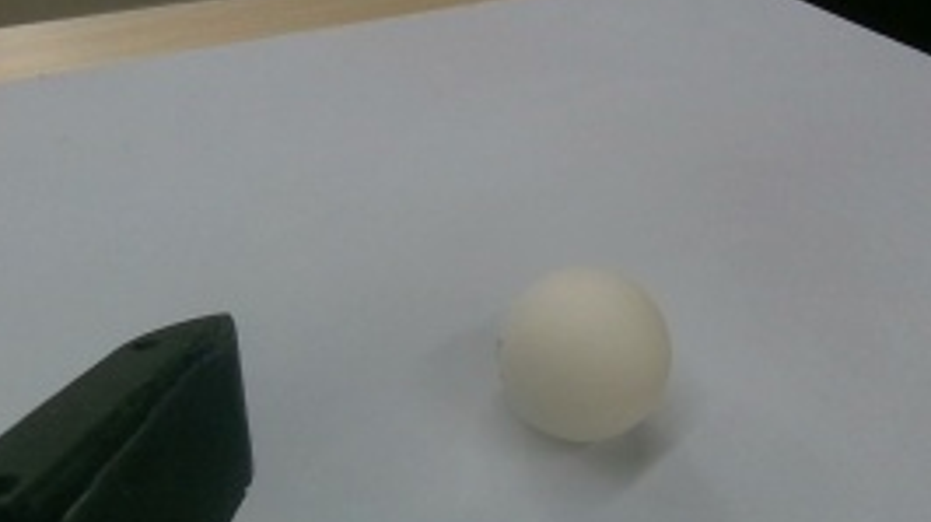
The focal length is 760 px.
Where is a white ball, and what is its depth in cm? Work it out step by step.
Pixel: (582, 341)
Opposite edges: (498, 355), (670, 355)
Apparent size = 670 - 498 = 172 px
Physical size ~ 3.8 cm
Depth = focal length * physical size / apparent size = 760 * 3.8 / 172 = 16.8 cm
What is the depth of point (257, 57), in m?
0.311
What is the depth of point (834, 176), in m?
0.300
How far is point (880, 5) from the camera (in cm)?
80.7
